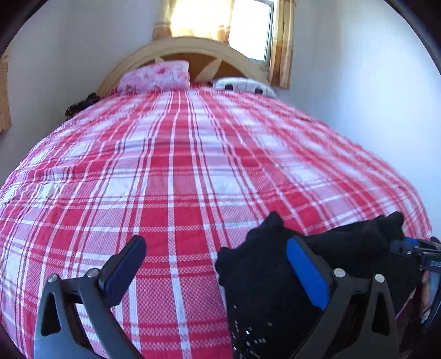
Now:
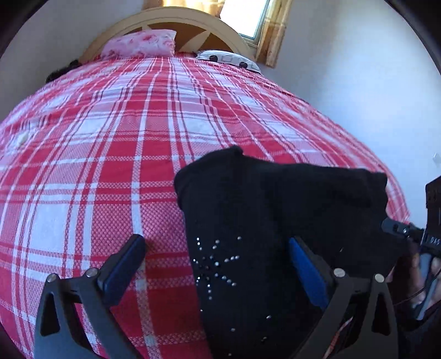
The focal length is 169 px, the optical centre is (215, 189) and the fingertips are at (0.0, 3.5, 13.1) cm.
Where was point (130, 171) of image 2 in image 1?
[165, 243]
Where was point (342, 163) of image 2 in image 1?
[363, 202]
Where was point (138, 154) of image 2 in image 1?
[171, 224]
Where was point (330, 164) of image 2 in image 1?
[352, 209]
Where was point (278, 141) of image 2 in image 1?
[302, 192]
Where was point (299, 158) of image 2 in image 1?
[322, 211]
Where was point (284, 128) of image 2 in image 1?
[307, 173]
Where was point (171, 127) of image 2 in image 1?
[198, 189]
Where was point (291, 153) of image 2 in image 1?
[315, 206]
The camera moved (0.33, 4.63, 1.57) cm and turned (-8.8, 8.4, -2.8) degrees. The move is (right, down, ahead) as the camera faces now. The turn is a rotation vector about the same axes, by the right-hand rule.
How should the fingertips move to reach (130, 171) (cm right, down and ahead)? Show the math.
Match in image 1: (165, 243)
Lens distortion: too large to triangulate
Estimated depth ~ 14.6 cm
Right of the camera ~ -8.1 cm
Down from the camera ~ -1.7 cm
From the fingertips = (right, down, depth) - fingertips = (-8.1, -1.7, 14.6) - (0.0, 3.5, 13.1) = (-8.1, -5.2, 1.5) cm
Is that point where the fingertips would close? no
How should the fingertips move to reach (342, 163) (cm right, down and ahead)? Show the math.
Match in image 1: (363, 202)
Lens distortion: too large to triangulate
Estimated depth ~ 23.3 cm
Right of the camera ~ 22.3 cm
Down from the camera ~ -4.6 cm
From the fingertips = (right, down, depth) - fingertips = (22.3, -4.6, 23.3) - (0.0, 3.5, 13.1) = (22.3, -8.1, 10.2) cm
Is that point where the fingertips would close? no
